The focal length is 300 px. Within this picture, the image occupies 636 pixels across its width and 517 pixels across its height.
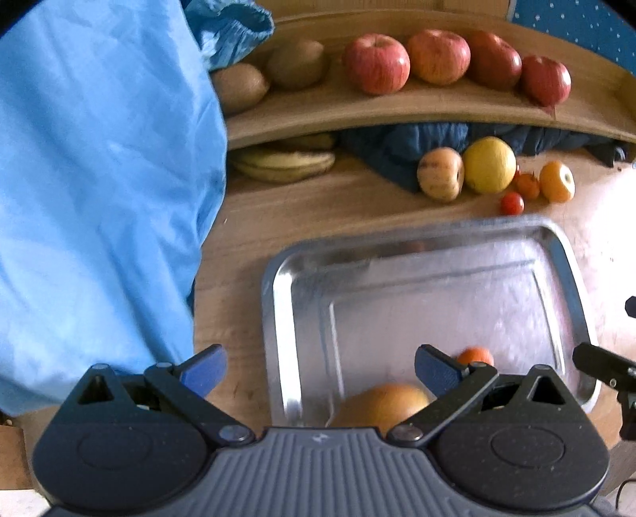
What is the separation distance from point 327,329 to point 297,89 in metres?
0.232

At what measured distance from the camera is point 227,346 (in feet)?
0.787

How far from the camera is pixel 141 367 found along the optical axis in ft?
0.710

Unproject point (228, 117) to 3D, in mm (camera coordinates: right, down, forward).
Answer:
(-90, -157, 249)

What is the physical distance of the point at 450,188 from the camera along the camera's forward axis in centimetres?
23.6

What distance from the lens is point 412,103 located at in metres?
0.235

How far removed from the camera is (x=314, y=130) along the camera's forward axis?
244mm

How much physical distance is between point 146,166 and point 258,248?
12.7cm

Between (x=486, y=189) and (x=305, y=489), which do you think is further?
(x=486, y=189)

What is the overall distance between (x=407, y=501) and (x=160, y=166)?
24.8 cm

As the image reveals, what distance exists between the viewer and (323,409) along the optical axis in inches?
8.41

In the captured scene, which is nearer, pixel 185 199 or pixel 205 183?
pixel 185 199

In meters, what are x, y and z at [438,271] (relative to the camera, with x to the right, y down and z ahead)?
(0.102, -0.006, 0.243)

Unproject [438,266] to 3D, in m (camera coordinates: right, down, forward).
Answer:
(0.102, -0.010, 0.244)

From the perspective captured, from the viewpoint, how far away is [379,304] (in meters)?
0.239

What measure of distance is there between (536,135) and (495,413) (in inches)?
14.06

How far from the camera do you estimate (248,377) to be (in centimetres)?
22.8

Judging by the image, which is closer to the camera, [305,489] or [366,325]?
[305,489]

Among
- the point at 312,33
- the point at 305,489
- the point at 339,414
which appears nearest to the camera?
the point at 305,489

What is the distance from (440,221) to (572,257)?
15.1 centimetres

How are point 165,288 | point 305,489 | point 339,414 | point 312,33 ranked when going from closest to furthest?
point 305,489
point 339,414
point 165,288
point 312,33

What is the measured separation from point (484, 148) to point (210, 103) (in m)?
0.249

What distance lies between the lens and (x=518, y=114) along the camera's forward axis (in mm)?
224
